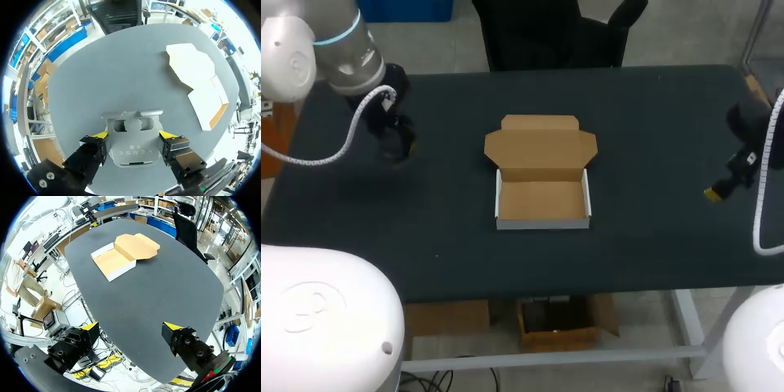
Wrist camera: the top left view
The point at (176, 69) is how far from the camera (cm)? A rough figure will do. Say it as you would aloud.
twenty-two centimetres

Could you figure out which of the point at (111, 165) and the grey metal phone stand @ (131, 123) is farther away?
the point at (111, 165)

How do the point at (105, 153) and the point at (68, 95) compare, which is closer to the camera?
the point at (105, 153)

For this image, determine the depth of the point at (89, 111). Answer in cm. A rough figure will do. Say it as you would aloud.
twenty-four centimetres

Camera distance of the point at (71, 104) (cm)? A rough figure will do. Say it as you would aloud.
twenty-four centimetres

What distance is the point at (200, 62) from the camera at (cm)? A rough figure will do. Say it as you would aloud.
twenty-four centimetres

